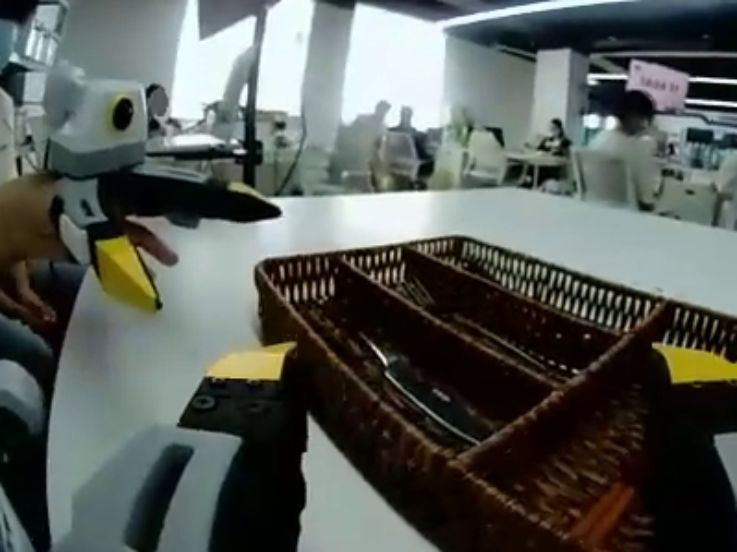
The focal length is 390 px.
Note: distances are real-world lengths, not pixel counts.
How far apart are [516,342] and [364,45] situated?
4656 mm

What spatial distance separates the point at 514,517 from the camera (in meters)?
0.11

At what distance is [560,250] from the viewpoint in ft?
1.88

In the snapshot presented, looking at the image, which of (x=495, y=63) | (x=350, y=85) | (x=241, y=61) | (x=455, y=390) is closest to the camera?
(x=455, y=390)

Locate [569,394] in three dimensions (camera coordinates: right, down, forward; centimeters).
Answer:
(9.7, 6.6, 17.7)

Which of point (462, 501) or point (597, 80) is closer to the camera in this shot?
point (462, 501)

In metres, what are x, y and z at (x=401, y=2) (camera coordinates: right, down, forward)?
(0.250, -3.286, 3.931)

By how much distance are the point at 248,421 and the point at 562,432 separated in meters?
0.17

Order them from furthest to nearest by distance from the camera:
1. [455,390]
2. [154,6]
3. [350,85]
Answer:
1. [350,85]
2. [154,6]
3. [455,390]

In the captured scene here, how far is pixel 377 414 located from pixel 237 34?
13.494 feet

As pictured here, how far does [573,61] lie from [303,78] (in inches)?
137.97

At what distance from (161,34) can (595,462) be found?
14.340 ft

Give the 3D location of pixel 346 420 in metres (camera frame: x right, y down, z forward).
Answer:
(-0.016, 0.080, 0.209)

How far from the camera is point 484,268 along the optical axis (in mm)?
425

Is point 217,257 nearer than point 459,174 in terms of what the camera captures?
Yes

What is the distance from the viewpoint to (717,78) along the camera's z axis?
2.77 metres

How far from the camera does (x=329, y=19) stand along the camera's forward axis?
3.80 metres

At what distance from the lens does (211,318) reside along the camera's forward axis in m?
0.34

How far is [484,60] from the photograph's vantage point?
4603 millimetres

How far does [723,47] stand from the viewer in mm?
2267

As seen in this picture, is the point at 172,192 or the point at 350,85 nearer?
the point at 172,192

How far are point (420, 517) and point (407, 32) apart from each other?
5116 millimetres

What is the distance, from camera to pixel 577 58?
406.0 cm
